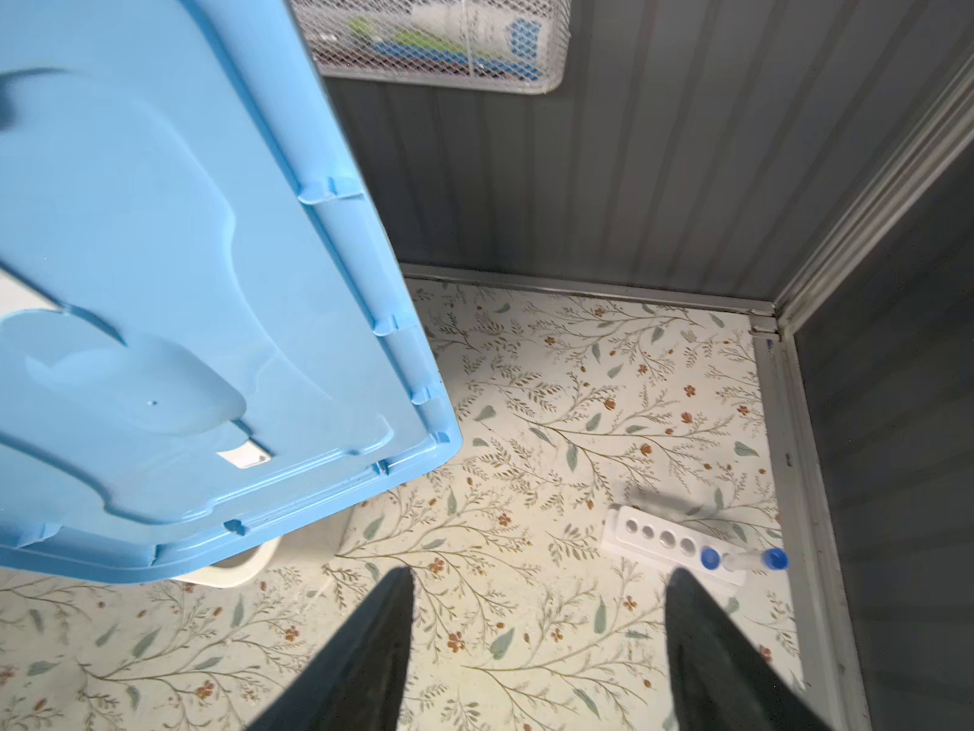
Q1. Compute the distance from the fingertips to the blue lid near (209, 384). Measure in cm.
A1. 18

